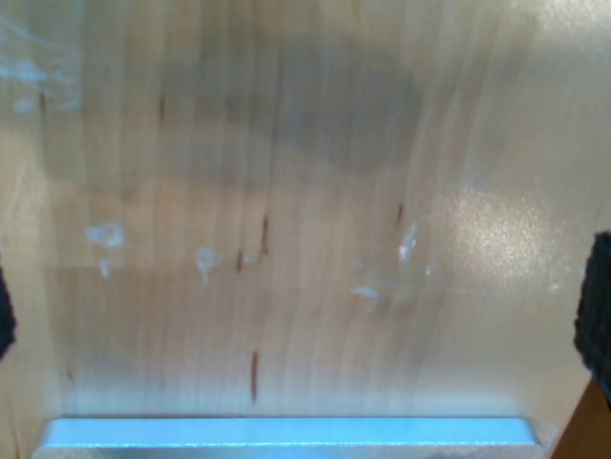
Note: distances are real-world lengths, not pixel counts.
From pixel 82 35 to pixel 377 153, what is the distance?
0.202 ft

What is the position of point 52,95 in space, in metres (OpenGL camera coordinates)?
(-0.049, 0.025, -0.111)

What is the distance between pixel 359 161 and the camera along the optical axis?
125 millimetres

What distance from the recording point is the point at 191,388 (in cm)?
15.3

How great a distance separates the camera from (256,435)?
0.520ft

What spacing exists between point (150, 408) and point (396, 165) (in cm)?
9.1

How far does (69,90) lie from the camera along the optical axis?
0.111m

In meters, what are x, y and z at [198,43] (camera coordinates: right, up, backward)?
(-0.021, 0.034, -0.109)

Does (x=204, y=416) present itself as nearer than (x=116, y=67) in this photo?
No

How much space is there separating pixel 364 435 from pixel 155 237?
0.082 m

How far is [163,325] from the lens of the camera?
142 mm

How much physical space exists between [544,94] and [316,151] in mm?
49

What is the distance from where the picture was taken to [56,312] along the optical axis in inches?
5.37

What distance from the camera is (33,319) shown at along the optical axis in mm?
137

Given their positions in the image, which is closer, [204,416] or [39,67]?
[39,67]

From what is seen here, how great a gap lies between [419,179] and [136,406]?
94 mm

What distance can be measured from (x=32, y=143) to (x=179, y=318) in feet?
0.169

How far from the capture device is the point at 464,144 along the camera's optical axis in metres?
0.125

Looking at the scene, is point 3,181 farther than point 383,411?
No

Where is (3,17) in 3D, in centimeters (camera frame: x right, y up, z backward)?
(-5.5, 3.7, -10.4)

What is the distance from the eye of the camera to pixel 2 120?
0.113 metres
